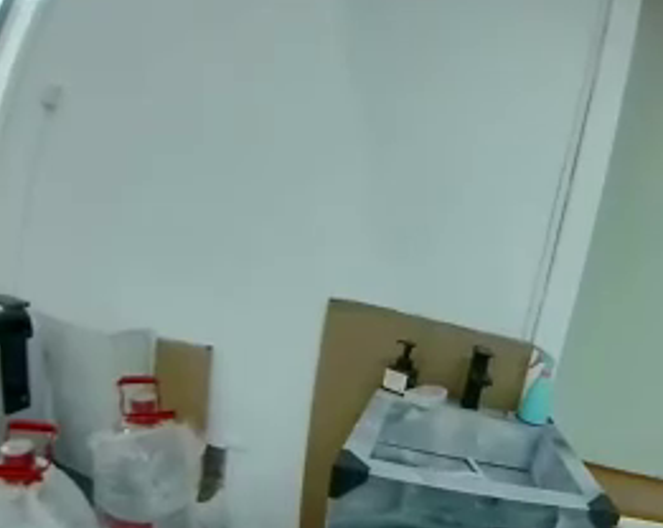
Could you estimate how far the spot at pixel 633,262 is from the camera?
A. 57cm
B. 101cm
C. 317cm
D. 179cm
B.
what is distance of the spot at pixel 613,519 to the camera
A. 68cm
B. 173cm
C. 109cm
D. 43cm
D.
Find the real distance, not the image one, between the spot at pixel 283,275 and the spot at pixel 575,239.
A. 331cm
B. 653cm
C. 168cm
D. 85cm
D.
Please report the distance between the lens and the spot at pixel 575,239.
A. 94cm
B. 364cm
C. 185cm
A.
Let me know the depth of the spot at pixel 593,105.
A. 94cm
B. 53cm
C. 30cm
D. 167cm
A.
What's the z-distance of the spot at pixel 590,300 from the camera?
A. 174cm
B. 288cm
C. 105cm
C.
